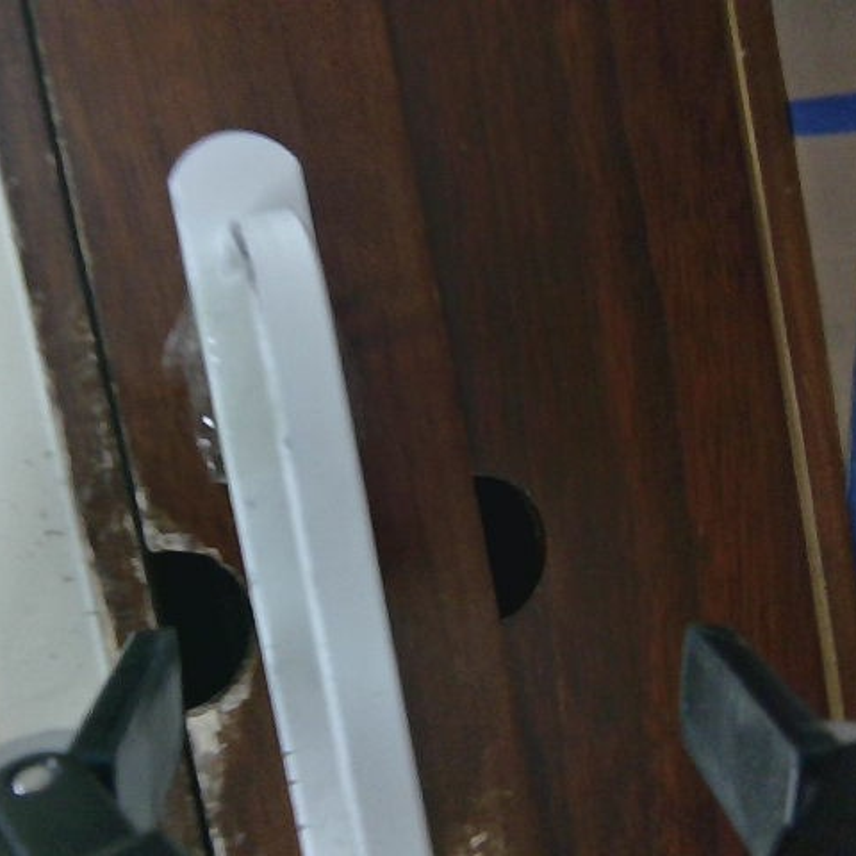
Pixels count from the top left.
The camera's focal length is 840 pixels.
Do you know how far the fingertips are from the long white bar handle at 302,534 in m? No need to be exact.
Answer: 0.03 metres
